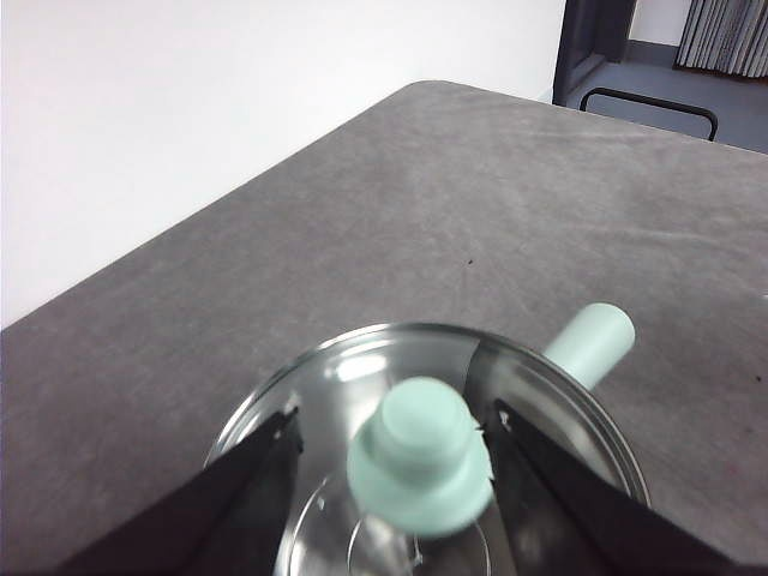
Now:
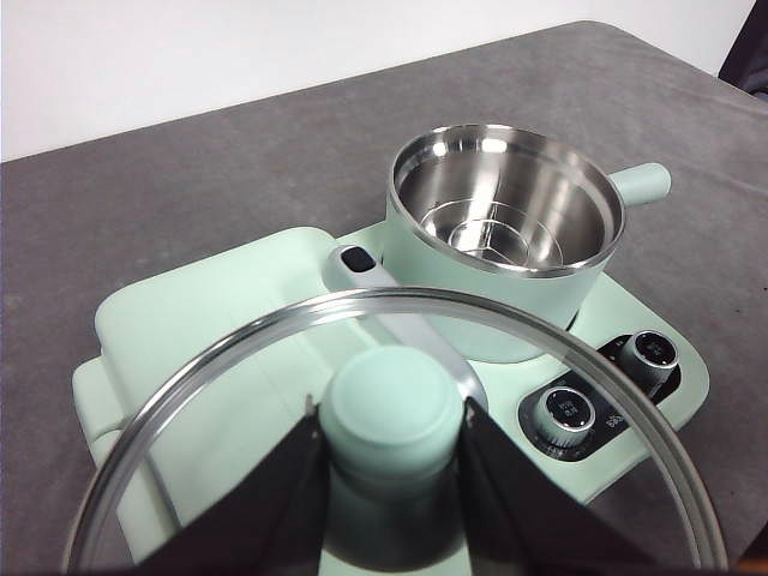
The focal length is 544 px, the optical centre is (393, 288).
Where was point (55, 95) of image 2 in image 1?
out of view
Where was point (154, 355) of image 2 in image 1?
out of view
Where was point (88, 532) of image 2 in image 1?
moved
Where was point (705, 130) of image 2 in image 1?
[589, 177]
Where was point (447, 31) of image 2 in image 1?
[261, 145]
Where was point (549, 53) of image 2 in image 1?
[388, 133]
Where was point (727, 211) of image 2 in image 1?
[663, 278]
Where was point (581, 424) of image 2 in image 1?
out of view
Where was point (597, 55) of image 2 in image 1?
[441, 121]
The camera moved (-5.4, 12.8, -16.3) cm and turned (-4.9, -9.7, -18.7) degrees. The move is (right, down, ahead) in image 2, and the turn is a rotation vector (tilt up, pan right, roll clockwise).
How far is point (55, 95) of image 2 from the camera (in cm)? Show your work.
In image 1: out of view, so can't triangulate
Estimated depth ≈ 54.5 cm
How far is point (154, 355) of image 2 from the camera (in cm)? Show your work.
In image 1: out of view, so can't triangulate
Estimated depth ≈ 31.6 cm
